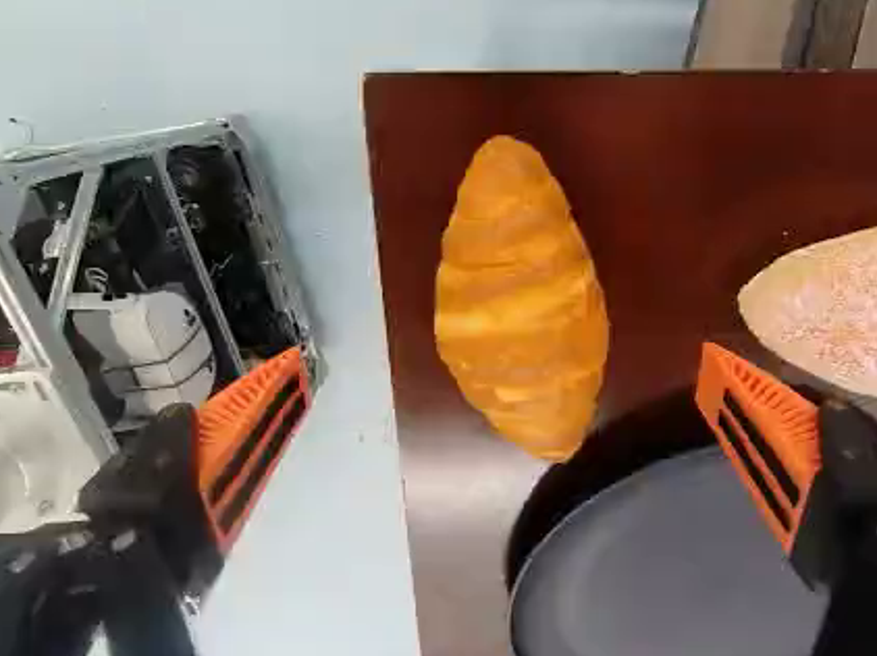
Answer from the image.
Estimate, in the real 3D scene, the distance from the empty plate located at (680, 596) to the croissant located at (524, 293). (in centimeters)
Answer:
about 23.6 cm
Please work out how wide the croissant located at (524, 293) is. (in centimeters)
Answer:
about 6.3 cm
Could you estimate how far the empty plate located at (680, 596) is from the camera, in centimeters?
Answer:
about 28.5 cm
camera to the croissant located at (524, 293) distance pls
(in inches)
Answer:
about 6.8 in
